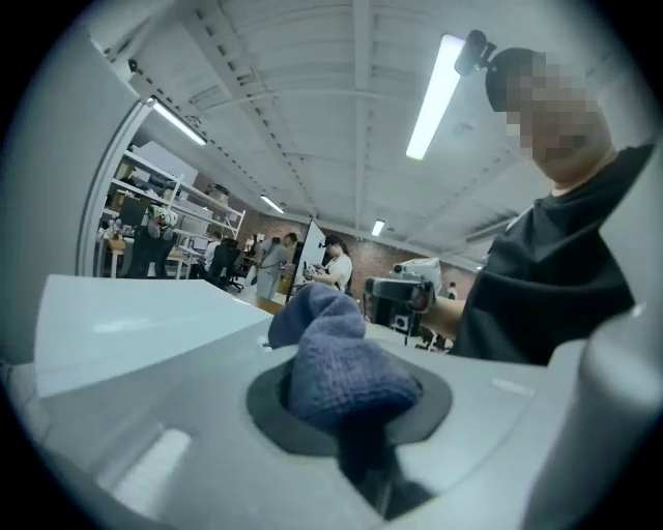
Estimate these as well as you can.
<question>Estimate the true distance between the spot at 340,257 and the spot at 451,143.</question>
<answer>175.4 centimeters.</answer>
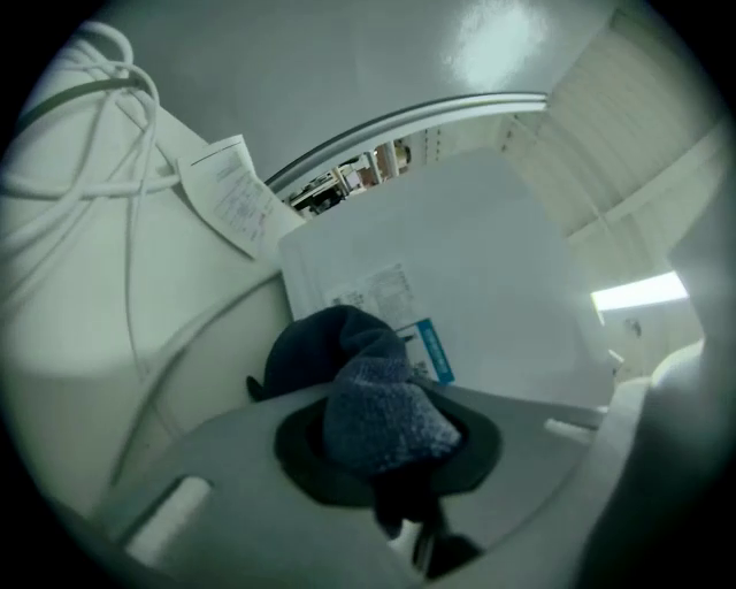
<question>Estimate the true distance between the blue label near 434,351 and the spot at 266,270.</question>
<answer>16.4 centimeters.</answer>
